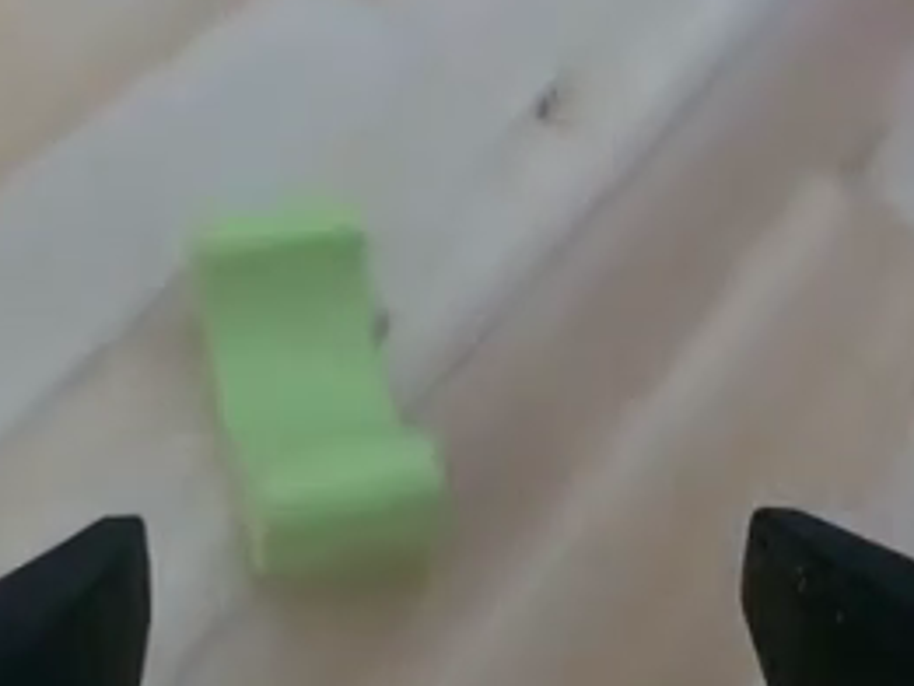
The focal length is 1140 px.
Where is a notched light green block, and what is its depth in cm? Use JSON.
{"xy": [337, 463], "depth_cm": 17.8}
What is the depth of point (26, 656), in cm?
7.6
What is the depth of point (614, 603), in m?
0.200
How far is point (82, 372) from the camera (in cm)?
21.5
